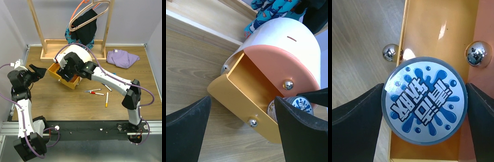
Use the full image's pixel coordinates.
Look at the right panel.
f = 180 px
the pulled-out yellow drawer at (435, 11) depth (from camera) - 26.1 cm
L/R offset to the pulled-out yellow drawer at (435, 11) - 1.2 cm right
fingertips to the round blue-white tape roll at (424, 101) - 2.6 cm
